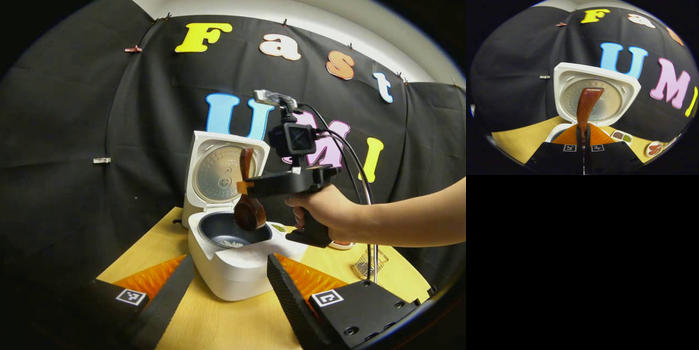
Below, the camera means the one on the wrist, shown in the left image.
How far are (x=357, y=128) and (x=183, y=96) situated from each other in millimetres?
936

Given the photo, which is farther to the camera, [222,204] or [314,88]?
[314,88]

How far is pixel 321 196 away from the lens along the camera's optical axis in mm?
219

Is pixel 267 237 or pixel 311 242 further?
pixel 267 237

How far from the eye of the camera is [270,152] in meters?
0.812

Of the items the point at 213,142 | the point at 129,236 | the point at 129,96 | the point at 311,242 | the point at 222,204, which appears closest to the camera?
the point at 311,242

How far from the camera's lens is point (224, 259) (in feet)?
0.892

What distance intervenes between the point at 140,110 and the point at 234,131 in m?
0.483

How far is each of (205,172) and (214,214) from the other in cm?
14.7

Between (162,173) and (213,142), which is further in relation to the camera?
(162,173)

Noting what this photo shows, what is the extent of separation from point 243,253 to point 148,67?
985 millimetres

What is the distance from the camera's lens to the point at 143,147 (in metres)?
0.758

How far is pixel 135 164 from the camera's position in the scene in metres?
0.767

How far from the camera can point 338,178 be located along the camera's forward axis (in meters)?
0.825

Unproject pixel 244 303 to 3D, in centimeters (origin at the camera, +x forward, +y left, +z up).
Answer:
(30.5, -2.9, -34.4)

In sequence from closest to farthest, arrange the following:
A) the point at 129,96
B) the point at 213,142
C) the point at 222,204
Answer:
1. the point at 213,142
2. the point at 222,204
3. the point at 129,96

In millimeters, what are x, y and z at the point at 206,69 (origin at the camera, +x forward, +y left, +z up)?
(702, 125, 587)

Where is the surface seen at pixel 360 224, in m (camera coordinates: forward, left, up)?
(0.170, -0.164, -0.071)

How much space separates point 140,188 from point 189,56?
0.810 metres

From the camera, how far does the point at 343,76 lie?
68.2cm

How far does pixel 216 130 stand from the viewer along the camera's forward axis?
30.55 inches

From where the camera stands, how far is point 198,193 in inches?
18.96

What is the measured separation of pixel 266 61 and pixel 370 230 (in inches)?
36.12
